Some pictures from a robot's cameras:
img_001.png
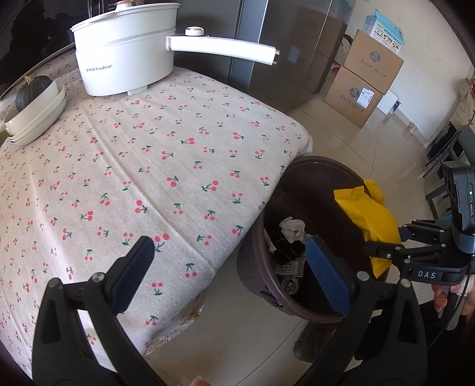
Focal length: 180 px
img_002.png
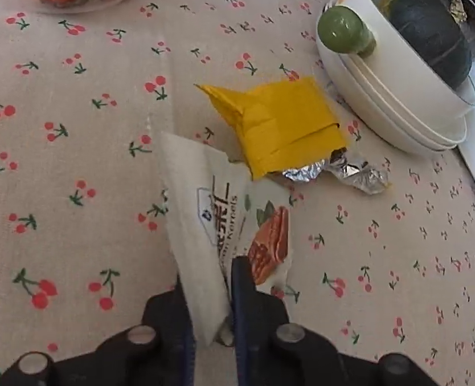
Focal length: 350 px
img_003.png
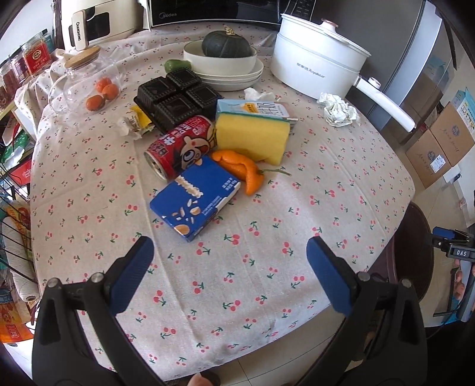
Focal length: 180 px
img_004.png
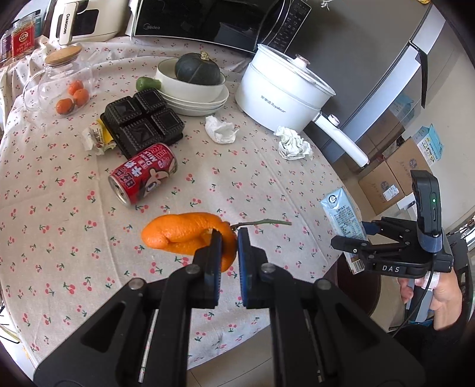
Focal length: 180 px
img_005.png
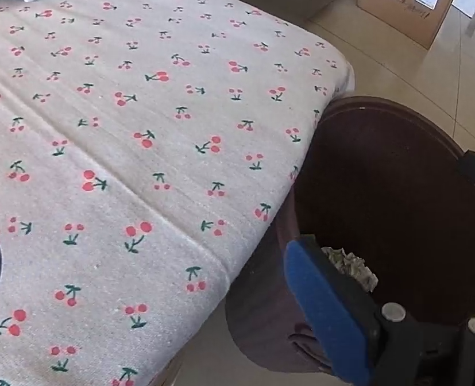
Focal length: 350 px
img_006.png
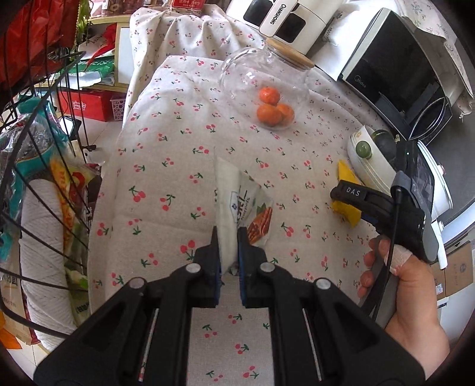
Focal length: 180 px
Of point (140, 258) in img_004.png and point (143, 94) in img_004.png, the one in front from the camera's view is point (140, 258) in img_004.png.
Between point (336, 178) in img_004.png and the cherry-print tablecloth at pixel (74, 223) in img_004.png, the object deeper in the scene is point (336, 178) in img_004.png.
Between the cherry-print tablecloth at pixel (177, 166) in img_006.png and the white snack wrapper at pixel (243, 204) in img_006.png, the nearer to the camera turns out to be the white snack wrapper.
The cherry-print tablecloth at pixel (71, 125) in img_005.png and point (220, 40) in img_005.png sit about 16 cm from each other.
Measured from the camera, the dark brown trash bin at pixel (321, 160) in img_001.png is 28 cm away.
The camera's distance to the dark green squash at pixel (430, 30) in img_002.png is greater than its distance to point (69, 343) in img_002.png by 11 cm.
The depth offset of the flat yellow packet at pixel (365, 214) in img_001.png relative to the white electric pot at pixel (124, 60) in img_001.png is -4 cm.
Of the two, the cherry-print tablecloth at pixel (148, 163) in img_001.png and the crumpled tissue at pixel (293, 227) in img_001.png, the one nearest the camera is the cherry-print tablecloth.
